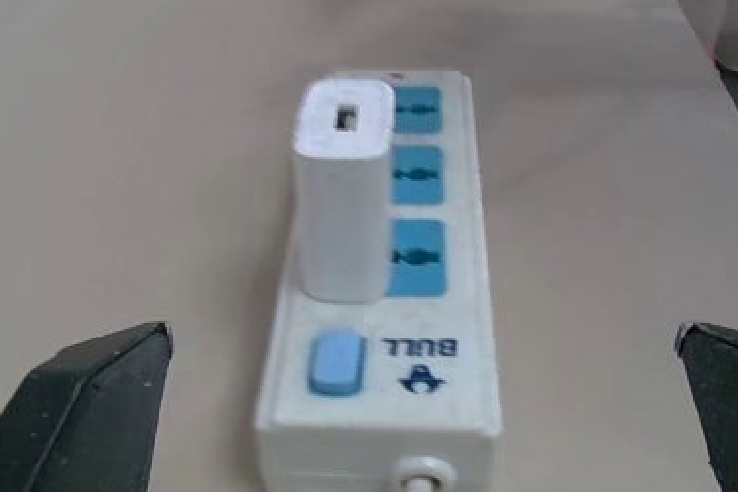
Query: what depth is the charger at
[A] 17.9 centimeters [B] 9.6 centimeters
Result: [A]
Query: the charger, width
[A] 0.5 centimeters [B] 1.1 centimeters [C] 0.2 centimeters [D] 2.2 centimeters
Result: [D]
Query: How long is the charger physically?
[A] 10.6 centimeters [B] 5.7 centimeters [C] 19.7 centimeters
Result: [B]
